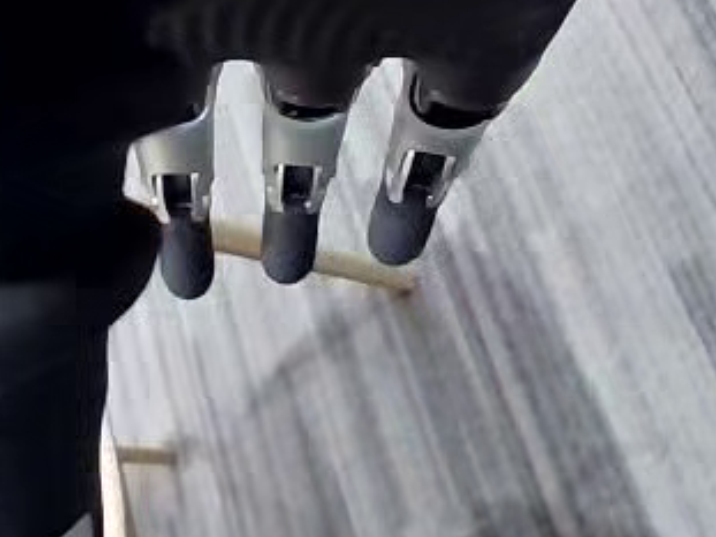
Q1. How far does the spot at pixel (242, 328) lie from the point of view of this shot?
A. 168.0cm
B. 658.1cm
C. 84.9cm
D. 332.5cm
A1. C. 84.9cm

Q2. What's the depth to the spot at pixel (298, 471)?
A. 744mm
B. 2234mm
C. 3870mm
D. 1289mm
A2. A. 744mm

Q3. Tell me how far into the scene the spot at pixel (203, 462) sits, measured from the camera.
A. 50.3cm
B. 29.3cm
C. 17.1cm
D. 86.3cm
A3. D. 86.3cm

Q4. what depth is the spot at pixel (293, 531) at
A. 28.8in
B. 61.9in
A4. A. 28.8in

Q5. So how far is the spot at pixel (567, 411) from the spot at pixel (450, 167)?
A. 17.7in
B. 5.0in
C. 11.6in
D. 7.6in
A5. A. 17.7in

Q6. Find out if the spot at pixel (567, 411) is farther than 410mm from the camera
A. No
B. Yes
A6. B. Yes

